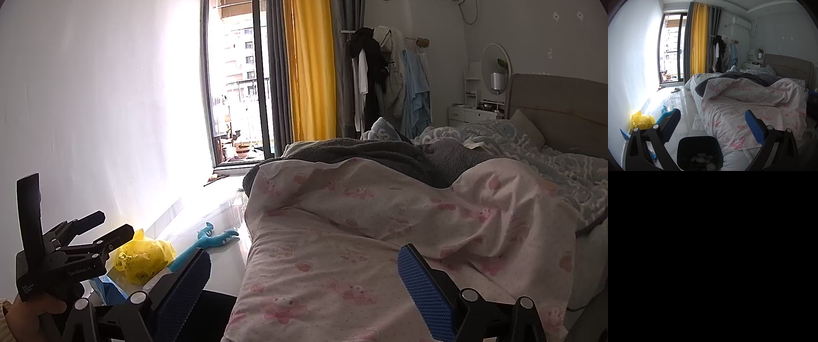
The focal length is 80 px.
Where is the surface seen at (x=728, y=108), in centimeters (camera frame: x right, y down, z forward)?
(8.7, 11.1, 41.6)

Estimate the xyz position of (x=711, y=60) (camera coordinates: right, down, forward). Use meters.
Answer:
(-0.010, -0.655, 1.958)

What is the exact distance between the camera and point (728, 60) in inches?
87.94

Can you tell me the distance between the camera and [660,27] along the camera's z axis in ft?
4.75

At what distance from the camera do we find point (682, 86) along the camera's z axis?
205.0cm

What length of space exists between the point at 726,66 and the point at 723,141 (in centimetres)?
224.6

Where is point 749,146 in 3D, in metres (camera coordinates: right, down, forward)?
(0.124, 0.198, 0.196)

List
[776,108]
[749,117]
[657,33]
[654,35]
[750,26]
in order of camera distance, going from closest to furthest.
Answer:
[749,117], [776,108], [654,35], [657,33], [750,26]

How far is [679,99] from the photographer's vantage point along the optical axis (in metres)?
1.38

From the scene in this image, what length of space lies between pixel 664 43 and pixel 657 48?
32.2cm

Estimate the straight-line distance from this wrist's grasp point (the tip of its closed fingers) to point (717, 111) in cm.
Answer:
30.0

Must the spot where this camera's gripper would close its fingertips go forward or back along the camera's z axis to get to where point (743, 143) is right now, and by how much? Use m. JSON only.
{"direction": "forward", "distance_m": 0.084}

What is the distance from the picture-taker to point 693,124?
838 millimetres

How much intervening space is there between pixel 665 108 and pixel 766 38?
10.216ft

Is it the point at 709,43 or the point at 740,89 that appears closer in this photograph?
the point at 740,89

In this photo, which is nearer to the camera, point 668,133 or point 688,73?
point 668,133

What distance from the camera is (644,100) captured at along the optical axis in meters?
0.95

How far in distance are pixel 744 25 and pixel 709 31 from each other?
4.599 ft

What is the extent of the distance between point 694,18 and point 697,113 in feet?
7.33

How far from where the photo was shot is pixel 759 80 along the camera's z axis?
0.58 m

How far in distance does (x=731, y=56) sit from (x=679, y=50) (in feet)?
4.87

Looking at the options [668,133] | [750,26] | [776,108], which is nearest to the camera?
[668,133]

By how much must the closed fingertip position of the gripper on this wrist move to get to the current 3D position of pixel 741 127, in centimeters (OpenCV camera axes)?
(11.4, 12.4, 14.5)

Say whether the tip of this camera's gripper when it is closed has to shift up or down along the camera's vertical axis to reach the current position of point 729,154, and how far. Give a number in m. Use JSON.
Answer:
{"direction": "down", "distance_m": 0.230}

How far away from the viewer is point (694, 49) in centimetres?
184.8

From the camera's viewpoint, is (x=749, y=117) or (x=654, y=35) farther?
(x=654, y=35)

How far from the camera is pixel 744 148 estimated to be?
19.6 cm
